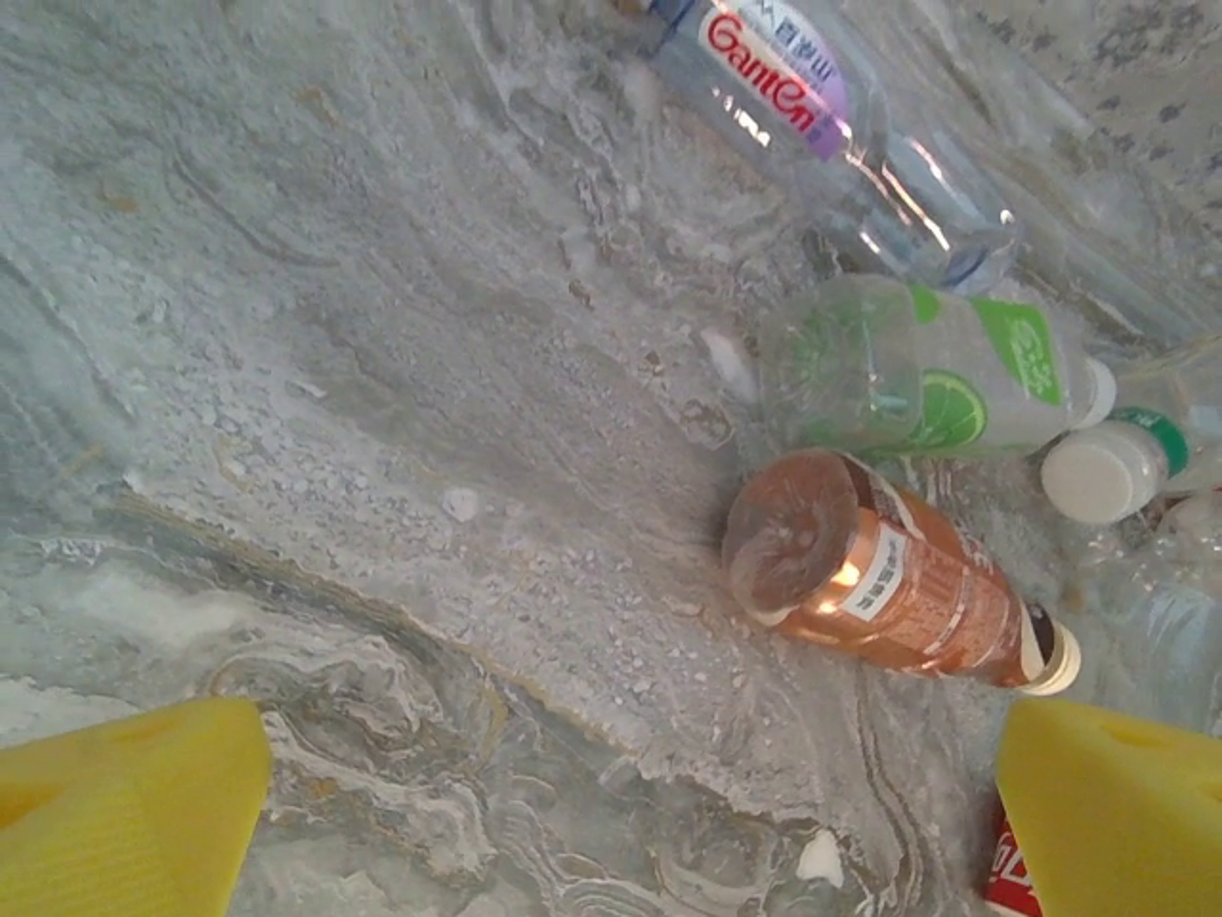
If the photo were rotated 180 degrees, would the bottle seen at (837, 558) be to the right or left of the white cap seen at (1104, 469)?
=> Right.
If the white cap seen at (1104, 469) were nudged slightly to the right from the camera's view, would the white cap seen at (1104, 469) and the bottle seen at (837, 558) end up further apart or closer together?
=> Further apart.
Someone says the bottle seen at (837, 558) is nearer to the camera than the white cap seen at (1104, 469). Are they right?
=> Yes.
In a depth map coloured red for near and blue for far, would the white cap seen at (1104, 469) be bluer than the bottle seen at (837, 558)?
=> Yes.
